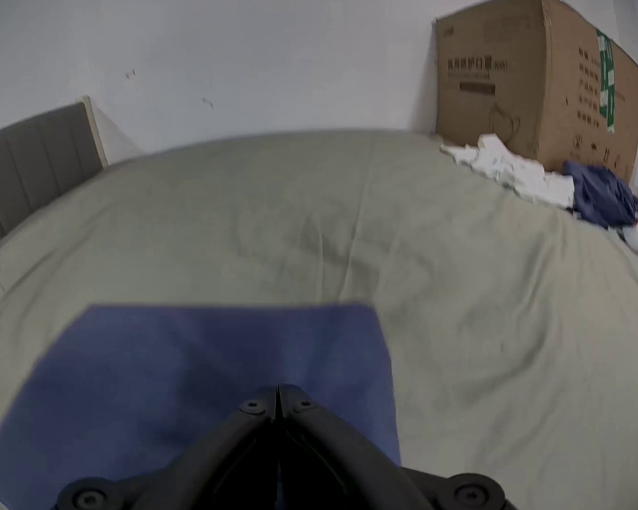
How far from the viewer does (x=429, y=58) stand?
2.770ft

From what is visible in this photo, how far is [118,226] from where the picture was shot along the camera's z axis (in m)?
0.354

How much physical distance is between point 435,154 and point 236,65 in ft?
2.602

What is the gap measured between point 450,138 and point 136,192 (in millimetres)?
1021

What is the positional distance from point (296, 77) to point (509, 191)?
0.840 metres

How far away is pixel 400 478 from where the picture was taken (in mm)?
47

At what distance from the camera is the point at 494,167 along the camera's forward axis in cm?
50.5

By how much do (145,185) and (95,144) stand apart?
31.47 inches

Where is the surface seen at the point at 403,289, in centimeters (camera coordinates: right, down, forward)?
(7.3, 2.9, 22.5)

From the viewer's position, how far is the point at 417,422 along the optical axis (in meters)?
0.129

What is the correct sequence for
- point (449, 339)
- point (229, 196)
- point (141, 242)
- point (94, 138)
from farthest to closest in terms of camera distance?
point (94, 138) → point (229, 196) → point (141, 242) → point (449, 339)

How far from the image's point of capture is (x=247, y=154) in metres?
0.670

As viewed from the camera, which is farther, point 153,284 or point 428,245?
point 428,245

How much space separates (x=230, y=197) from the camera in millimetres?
410

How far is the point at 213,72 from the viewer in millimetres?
852

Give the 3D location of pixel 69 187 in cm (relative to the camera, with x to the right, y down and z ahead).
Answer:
(-98.5, -29.9, 74.6)

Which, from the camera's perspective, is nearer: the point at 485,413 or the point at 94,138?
the point at 485,413

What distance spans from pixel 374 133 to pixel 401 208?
2.174 feet

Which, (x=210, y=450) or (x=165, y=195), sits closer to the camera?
(x=210, y=450)

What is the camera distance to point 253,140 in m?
0.862

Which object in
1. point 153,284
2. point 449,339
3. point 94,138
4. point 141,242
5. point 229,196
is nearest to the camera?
point 449,339

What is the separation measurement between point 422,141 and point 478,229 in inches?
23.83

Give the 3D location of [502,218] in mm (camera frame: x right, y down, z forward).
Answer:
(273, -57, 344)
